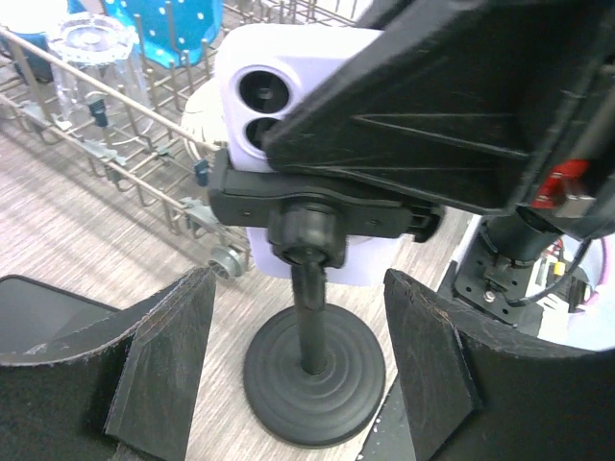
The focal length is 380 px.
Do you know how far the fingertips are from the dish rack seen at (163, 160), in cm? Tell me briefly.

Around 27.3 cm to the dish rack seen at (163, 160).

